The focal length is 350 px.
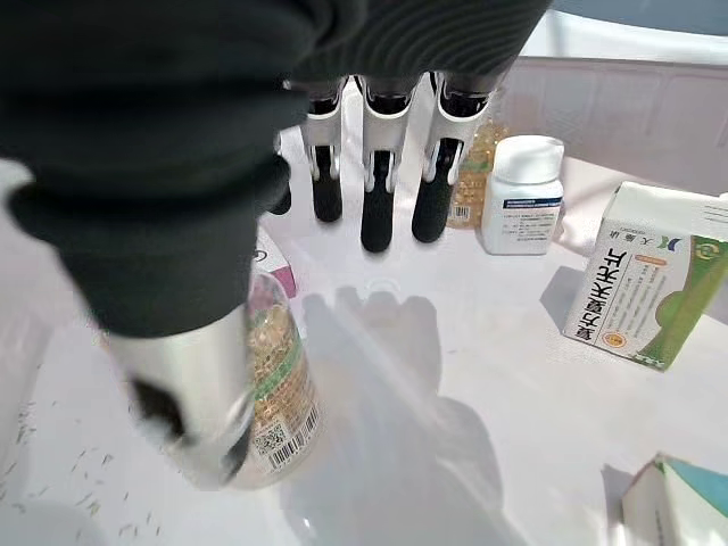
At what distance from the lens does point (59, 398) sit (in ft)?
0.65

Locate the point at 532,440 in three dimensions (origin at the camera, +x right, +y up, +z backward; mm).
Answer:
(71, -67, -143)

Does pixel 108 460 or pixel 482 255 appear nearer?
pixel 108 460

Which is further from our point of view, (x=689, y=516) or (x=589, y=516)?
(x=589, y=516)

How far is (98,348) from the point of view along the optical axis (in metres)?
0.23

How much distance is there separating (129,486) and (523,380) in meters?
0.18

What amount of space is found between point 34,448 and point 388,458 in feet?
0.59

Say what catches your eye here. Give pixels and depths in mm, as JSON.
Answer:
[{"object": "small box", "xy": [642, 273], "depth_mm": 140}, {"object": "white bottle", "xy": [521, 193], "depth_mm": 212}]

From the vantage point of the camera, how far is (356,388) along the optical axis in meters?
0.17

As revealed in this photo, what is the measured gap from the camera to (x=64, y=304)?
0.24 m

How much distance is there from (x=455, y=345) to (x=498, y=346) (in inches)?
0.85

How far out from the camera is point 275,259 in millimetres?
208

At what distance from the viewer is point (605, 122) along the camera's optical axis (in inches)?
9.03

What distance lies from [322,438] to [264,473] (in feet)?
0.09

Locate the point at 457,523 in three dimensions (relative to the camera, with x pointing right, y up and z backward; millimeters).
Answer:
(35, -88, -126)

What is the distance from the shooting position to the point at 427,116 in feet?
0.88

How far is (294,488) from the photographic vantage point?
0.14 metres

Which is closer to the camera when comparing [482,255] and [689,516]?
[689,516]
